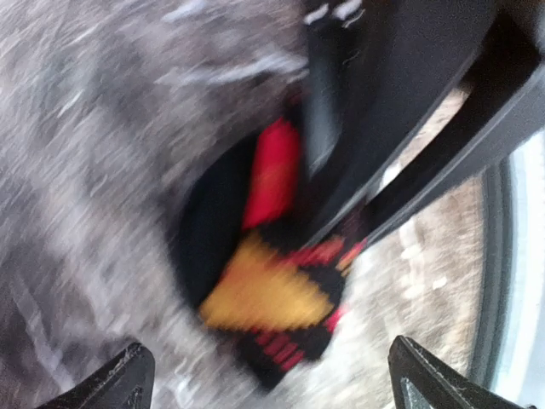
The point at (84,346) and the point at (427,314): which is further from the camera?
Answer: the point at (427,314)
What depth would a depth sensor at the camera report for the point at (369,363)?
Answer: about 0.125 meters
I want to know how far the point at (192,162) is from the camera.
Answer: about 0.103 meters
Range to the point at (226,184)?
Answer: about 0.099 meters
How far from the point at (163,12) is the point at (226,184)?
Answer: about 0.080 meters
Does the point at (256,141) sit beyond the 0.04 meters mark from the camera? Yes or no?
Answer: yes
